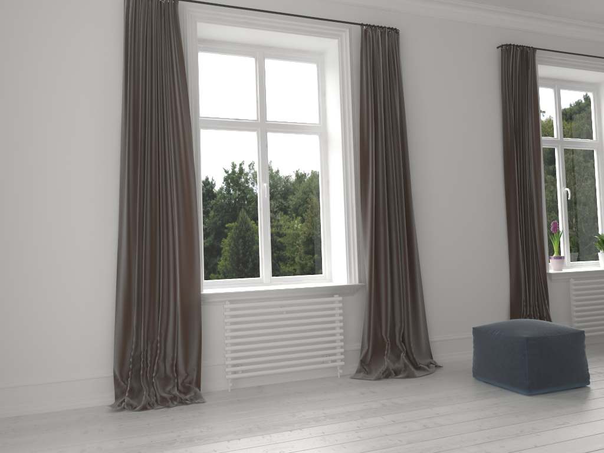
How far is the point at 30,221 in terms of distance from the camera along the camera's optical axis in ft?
10.7

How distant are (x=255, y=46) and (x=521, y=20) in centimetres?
247

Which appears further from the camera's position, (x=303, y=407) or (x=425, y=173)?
(x=425, y=173)

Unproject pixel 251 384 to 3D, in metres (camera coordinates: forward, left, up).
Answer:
(3.69, 0.36, -1.12)

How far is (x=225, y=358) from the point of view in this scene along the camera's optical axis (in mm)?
3652

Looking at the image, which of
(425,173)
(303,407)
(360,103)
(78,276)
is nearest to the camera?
(303,407)

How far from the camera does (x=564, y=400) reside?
3.11 meters

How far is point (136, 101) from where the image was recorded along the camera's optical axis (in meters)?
3.45

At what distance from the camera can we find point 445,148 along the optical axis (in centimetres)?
442

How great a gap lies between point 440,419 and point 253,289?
151 centimetres

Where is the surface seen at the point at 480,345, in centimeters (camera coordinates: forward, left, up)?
(354, -121, -81)

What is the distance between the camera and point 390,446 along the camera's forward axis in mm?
2484

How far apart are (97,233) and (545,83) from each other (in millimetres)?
4500

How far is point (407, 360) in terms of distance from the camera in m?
3.96

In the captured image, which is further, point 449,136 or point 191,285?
point 449,136

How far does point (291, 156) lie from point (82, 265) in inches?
71.8

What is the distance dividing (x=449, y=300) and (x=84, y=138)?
3049mm

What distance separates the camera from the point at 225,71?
4146 millimetres

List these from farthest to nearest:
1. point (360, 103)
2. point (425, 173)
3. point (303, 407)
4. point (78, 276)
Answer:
point (425, 173) → point (360, 103) → point (78, 276) → point (303, 407)

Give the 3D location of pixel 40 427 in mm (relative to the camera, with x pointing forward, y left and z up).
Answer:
(2939, 1466, -1128)

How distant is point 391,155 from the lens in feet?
13.3

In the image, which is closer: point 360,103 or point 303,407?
point 303,407

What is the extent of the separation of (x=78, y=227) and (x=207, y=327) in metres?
1.08
